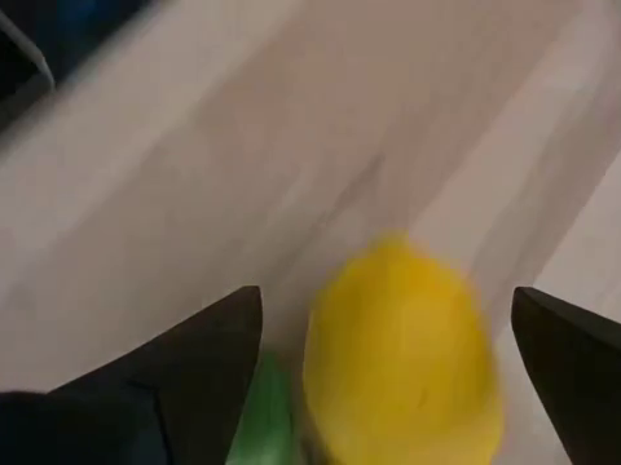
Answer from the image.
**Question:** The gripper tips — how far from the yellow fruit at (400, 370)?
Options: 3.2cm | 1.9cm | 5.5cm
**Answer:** 1.9cm

